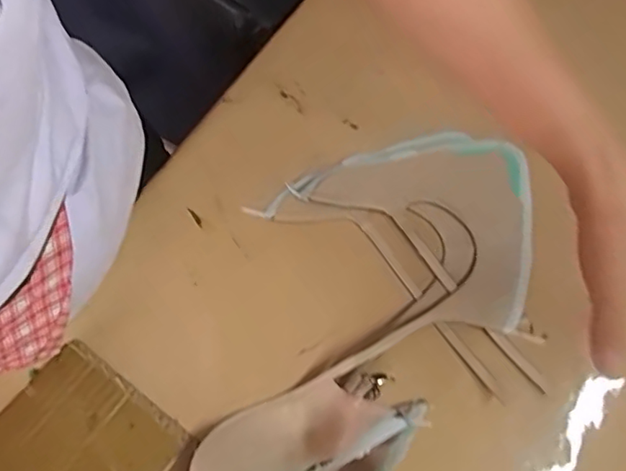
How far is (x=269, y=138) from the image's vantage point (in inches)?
21.95

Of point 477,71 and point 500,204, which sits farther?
point 500,204

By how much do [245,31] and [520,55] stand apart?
0.40 metres

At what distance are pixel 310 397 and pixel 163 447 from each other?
122 mm

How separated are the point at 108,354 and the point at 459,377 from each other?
0.951ft

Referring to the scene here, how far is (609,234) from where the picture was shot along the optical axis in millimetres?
339

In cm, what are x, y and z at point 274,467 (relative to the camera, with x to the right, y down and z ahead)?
(-2.8, 16.9, 41.0)

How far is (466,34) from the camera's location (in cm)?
33.7

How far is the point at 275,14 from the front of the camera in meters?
0.65

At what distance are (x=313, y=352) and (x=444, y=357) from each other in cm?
11.1

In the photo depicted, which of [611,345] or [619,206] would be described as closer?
[619,206]

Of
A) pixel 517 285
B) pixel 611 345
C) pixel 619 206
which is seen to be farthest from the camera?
pixel 517 285

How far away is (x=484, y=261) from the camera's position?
0.52m

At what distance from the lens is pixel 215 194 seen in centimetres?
52.7

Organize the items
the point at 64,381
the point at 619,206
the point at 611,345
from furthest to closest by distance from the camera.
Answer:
the point at 64,381 > the point at 611,345 > the point at 619,206

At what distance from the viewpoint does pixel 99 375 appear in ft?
1.48

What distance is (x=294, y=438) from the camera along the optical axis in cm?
43.3

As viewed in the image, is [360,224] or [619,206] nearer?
[619,206]

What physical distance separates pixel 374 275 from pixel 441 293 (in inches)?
2.29

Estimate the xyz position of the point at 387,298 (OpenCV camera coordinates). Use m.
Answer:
(0.062, 0.055, 0.502)

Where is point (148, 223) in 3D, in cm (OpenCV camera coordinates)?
(-14.6, -1.0, 50.1)

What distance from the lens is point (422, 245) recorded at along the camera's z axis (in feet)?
1.69

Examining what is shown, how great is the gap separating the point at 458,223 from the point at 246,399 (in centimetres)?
24.1
